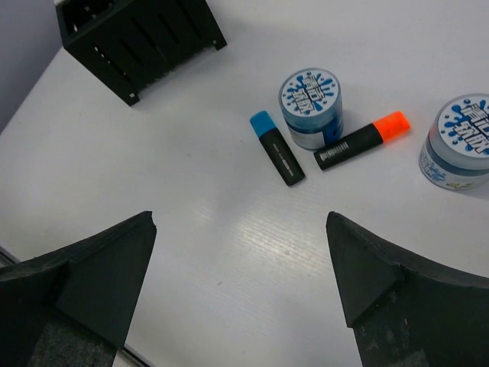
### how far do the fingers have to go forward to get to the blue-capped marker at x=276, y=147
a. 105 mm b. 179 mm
b. 179 mm

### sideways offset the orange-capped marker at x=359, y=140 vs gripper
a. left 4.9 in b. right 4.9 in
b. right 4.9 in

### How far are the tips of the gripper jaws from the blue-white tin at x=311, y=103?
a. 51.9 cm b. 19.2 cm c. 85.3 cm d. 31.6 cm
b. 19.2 cm

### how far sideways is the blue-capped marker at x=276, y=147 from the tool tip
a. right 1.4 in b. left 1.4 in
a. right 1.4 in

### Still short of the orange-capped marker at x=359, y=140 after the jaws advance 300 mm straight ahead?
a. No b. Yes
a. No

